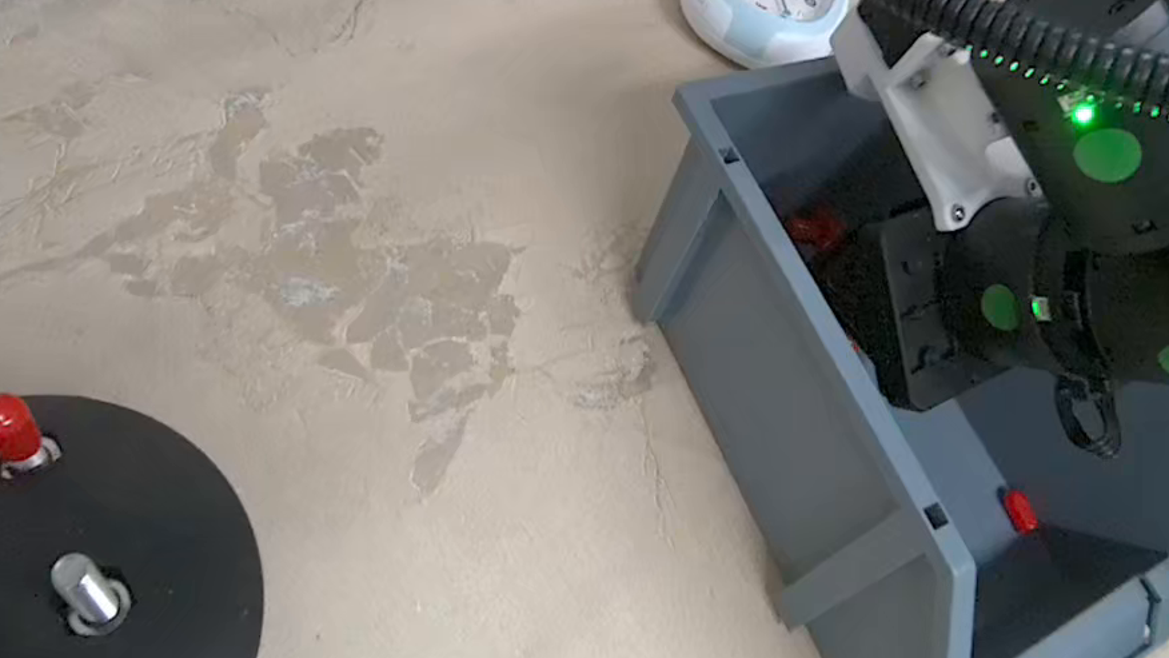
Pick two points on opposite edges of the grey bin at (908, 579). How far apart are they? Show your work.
Actual size ≈ 25.6 cm
Edges: (654, 225), (1149, 649)
Size in the image = √((1149 - 654)² + (649 - 225)²) = 652 px
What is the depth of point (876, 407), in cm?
29.2
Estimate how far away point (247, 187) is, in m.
0.40
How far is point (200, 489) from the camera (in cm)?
24.5
